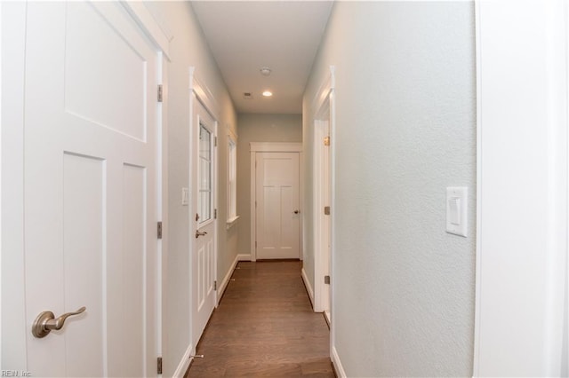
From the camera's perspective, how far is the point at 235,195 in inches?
185

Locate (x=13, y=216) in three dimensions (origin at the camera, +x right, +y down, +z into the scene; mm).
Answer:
(-625, 65, 623)

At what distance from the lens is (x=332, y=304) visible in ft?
6.37

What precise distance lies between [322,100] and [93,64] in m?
1.74

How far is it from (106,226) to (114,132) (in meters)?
0.36

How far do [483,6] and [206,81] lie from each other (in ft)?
7.56

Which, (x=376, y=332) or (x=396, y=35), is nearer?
(x=396, y=35)

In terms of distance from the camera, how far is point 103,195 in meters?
0.99

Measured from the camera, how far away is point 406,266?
902 millimetres

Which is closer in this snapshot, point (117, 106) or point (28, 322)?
point (28, 322)

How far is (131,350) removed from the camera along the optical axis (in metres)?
1.18

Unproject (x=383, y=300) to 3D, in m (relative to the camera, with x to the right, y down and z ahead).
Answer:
(0.40, 0.45, 1.09)

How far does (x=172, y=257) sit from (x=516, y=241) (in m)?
1.62

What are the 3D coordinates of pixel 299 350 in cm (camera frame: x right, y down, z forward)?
(12, 128, 214)

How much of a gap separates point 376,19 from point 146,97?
43.6 inches

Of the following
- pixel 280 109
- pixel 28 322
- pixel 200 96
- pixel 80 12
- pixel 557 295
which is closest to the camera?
pixel 557 295

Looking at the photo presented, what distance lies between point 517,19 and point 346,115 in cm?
116

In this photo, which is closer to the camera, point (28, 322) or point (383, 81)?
point (28, 322)

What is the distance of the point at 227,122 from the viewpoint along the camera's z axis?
143 inches

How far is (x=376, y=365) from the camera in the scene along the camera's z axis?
1.16 metres

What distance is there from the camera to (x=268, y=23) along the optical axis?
2.18 m

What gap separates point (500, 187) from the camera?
1.60 feet

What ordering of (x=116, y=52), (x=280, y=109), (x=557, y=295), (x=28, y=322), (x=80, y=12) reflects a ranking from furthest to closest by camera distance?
(x=280, y=109) → (x=116, y=52) → (x=80, y=12) → (x=28, y=322) → (x=557, y=295)
